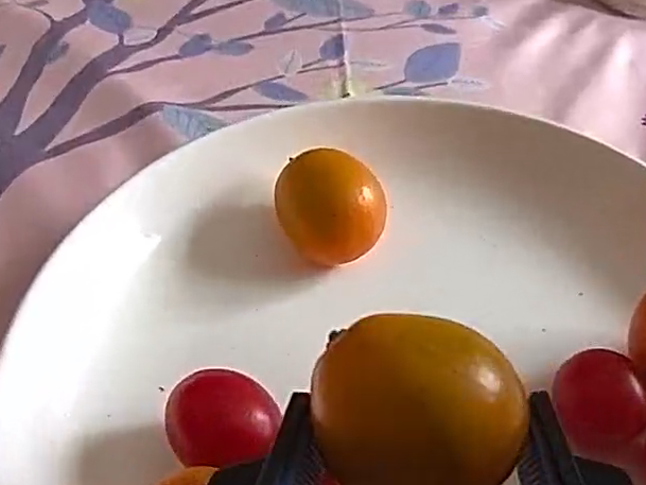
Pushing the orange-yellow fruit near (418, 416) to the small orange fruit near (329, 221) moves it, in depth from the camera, farther
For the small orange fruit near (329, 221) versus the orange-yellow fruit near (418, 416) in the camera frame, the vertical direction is up.
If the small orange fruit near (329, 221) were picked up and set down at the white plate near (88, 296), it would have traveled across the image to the left.
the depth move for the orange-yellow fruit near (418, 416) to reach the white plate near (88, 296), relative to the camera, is farther
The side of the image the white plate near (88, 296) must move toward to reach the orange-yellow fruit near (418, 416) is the right.
